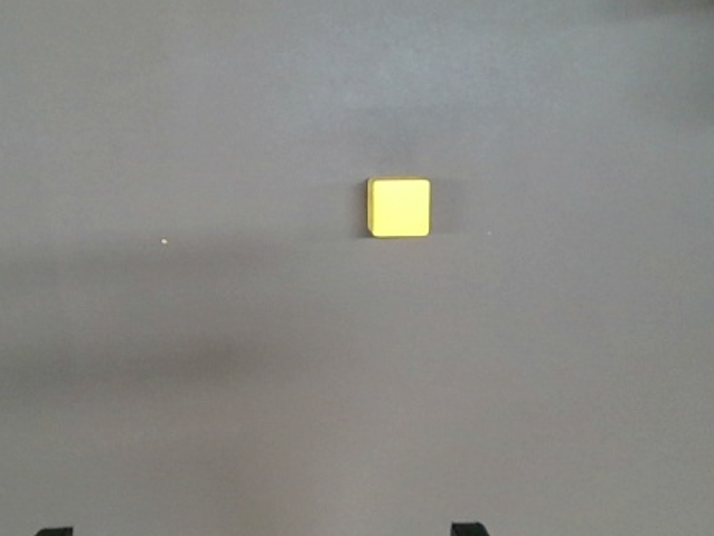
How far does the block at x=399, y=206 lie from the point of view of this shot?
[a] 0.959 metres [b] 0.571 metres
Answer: b
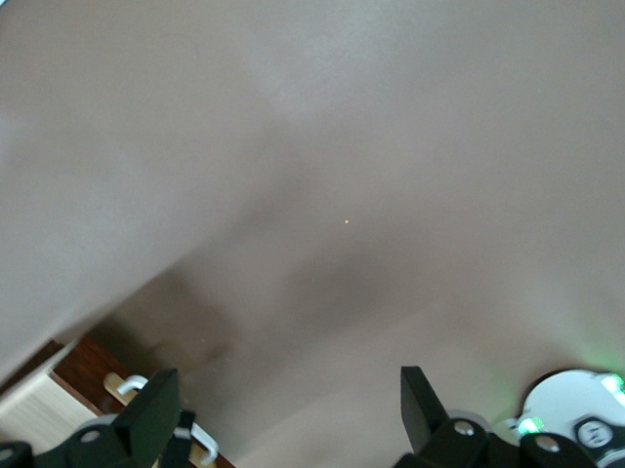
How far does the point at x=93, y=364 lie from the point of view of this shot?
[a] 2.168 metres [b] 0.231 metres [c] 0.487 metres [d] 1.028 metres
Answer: c
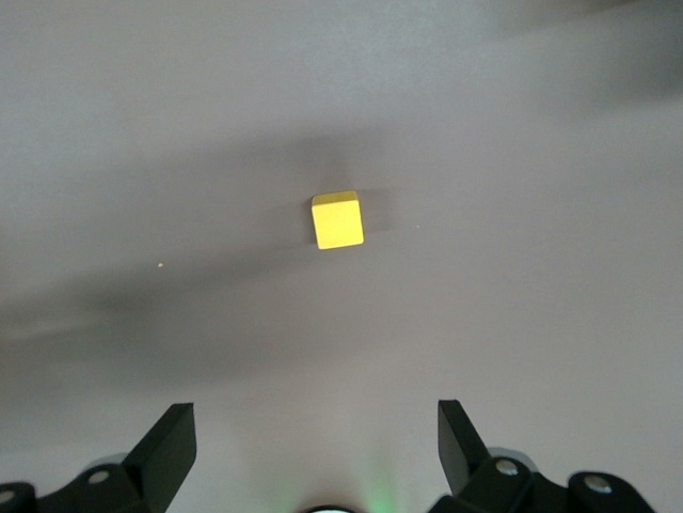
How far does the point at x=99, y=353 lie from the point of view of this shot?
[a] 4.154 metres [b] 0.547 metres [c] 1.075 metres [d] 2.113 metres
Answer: b
